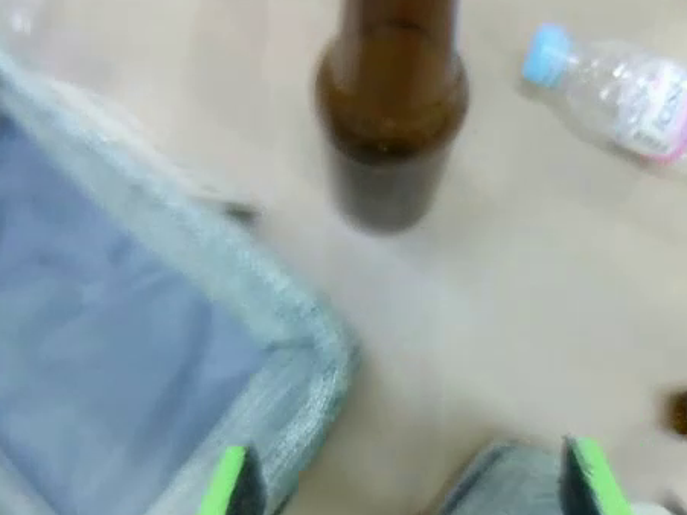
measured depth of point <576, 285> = 278 millimetres
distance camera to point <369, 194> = 229 millimetres
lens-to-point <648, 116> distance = 252 millimetres
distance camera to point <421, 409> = 271 millimetres
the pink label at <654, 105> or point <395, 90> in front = Point <395, 90>
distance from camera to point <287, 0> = 318 millimetres
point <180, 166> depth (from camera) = 298 millimetres
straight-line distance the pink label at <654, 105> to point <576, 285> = 107 millimetres
